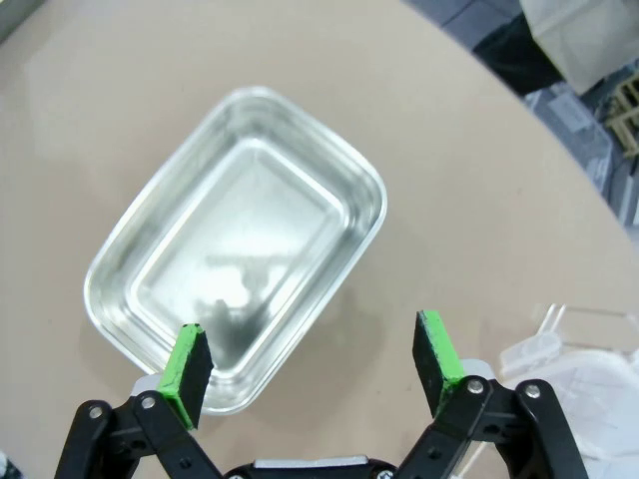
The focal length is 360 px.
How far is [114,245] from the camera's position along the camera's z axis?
222 millimetres

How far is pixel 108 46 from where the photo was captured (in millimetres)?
260

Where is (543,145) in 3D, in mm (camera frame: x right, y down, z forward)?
(234, -107, 326)

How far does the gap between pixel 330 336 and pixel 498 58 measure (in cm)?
65.7

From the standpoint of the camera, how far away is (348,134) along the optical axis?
0.280m

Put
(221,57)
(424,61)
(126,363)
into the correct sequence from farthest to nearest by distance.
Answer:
(424,61)
(221,57)
(126,363)

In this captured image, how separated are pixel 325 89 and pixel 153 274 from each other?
20.1 cm

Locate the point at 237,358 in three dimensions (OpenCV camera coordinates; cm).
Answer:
(-6.2, 8.1, 24.7)

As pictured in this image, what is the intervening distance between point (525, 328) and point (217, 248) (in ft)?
0.907

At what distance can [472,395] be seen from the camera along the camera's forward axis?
0.284 feet

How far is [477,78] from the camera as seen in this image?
0.318 metres

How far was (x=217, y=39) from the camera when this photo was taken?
276 mm

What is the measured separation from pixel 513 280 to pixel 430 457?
27.1 cm

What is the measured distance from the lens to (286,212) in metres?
0.267

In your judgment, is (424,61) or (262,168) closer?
(262,168)

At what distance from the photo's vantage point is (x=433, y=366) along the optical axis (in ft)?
0.355

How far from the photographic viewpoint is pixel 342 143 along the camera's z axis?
0.846 ft

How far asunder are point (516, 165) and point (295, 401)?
29.1 cm

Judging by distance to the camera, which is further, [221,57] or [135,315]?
[221,57]

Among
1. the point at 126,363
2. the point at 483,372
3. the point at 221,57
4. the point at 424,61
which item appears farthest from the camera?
the point at 424,61

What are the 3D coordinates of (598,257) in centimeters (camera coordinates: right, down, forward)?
(31.2, 1.4, 32.8)

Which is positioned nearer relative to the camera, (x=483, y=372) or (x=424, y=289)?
(x=483, y=372)

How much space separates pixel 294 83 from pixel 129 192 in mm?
159
